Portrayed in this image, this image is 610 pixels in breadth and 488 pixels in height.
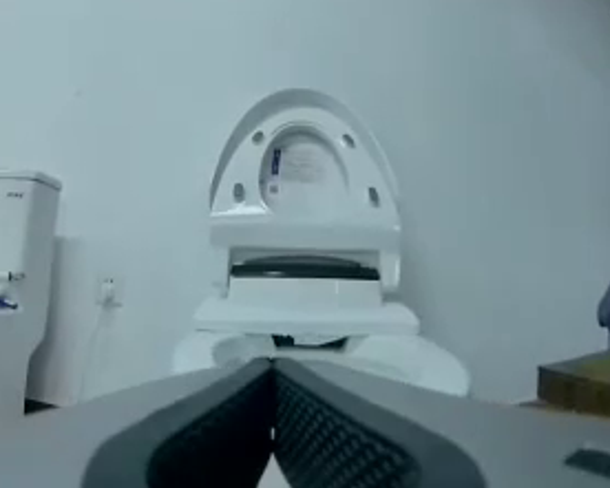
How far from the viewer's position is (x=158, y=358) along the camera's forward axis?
80.5cm

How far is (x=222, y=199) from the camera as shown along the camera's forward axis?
671mm

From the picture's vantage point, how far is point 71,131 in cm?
82.9

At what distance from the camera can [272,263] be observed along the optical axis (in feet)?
2.171

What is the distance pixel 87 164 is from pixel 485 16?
153.2 centimetres

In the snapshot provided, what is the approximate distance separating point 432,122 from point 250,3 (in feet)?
2.386

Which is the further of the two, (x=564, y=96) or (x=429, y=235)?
(x=564, y=96)

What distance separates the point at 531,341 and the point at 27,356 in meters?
1.382

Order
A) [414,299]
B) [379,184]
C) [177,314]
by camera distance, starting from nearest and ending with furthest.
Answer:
[379,184] < [177,314] < [414,299]

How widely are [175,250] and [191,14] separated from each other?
0.796 m

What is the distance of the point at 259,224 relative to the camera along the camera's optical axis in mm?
662

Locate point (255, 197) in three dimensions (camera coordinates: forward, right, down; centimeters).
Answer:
(68.5, -10.3, -9.6)

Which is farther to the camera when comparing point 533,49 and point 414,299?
point 533,49

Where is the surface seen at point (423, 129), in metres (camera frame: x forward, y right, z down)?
(0.974, 0.370, -0.345)

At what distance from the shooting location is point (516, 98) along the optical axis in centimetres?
104.1

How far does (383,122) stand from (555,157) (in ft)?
2.187

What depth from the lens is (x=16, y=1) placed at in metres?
0.840

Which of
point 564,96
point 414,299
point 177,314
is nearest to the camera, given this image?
point 177,314

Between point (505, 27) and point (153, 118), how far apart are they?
136.3cm

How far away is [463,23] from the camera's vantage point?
1.052 m

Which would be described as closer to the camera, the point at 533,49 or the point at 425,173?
the point at 425,173

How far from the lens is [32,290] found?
2.078 feet

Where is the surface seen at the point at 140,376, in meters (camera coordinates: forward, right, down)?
(0.793, -0.417, 0.357)
